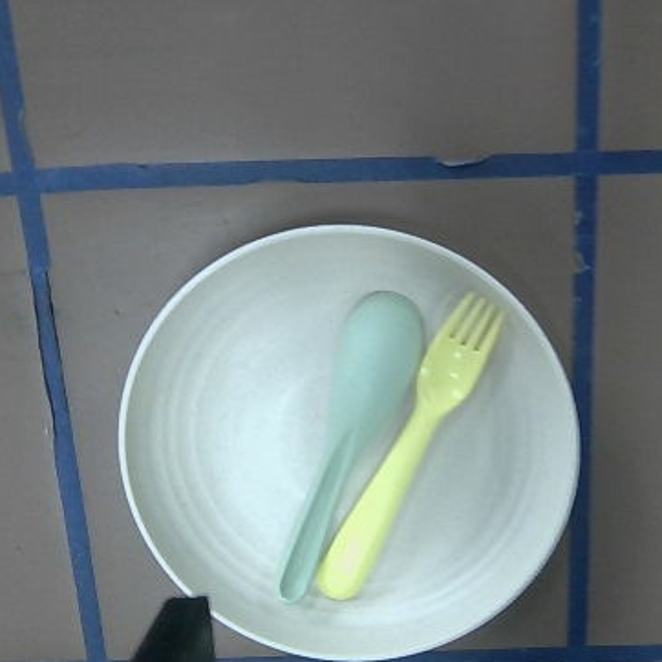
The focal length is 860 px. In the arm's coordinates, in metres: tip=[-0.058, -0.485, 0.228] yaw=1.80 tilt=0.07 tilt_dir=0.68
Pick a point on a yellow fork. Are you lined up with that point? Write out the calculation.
Yellow fork: at (461, 344)
Going straight down, the gripper lands at: (427, 358)
Offset right in the picture ~ 0.015 m
Offset up in the picture ~ 0.006 m
Picture right, in the arm's axes = (cos(yaw), sin(yaw)) = (cos(1.80), sin(1.80)) = (-0.227, 0.974)
Picture up, in the arm's axes = (-sin(yaw), cos(yaw)) = (-0.974, -0.227)
Move = offset right * picture right + offset up * picture up = 0.015 * (-0.227, 0.974) + 0.006 * (-0.974, -0.227) = (-0.009, 0.013) m
Goal = tip + move = (-0.058, -0.485) + (-0.009, 0.013) = (-0.067, -0.472) m
Distance to move = sqrt((-0.009)**2 + 0.013**2) = 0.016 m
Lined up (within 0.02 m)? 0.016 < 0.02, so yes
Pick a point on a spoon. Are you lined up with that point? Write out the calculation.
Spoon: at (381, 339)
Going straight down, the gripper lands at: (427, 358)
Offset right in the picture ~ -0.020 m
Offset up in the picture ~ 0.009 m
Picture right, in the arm's axes = (cos(yaw), sin(yaw)) = (cos(1.80), sin(1.80)) = (-0.227, 0.974)
Picture up, in the arm's axes = (-sin(yaw), cos(yaw)) = (-0.974, -0.227)
Move = offset right * picture right + offset up * picture up = -0.020 * (-0.227, 0.974) + 0.009 * (-0.974, -0.227) = (-0.004, -0.022) m
Goal = tip + move = (-0.058, -0.485) + (-0.004, -0.022) = (-0.062, -0.507) m
Distance to move = sqrt((-0.004)**2 + (-0.022)**2) = 0.022 m
Lined up (within 0.02 m)? 0.022 >= 0.02, so no
